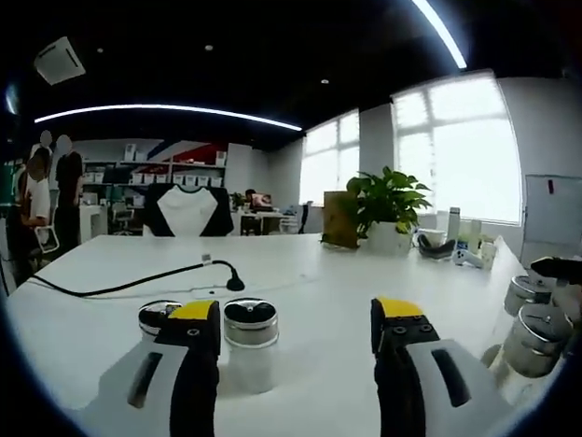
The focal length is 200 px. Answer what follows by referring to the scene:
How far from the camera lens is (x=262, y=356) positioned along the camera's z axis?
13.1 centimetres

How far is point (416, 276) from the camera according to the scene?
0.442 m

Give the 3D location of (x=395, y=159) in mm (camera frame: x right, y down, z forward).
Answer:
(1391, -785, 2269)

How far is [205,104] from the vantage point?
299.8 cm

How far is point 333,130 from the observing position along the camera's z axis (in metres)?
3.414

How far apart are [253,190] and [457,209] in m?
3.523

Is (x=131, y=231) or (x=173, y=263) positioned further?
(x=131, y=231)

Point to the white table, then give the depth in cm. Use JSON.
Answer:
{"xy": [310, 274], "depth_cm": 48.8}

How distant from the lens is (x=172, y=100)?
8.659ft

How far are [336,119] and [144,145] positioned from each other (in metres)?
4.479

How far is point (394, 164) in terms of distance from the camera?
2287 mm

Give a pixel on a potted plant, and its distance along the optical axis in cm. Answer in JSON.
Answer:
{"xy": [390, 204], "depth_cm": 71.6}

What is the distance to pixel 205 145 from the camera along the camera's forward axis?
4405mm

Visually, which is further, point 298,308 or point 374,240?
point 374,240

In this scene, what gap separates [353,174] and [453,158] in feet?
5.479

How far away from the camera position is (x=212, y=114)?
3.615m

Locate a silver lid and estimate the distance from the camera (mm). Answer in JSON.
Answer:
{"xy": [251, 344], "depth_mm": 126}

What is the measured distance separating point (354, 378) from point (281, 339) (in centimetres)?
10.9

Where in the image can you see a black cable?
(132, 281)

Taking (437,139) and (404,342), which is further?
(437,139)

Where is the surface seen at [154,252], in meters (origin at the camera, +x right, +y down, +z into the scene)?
(-0.445, 0.112, 0.522)
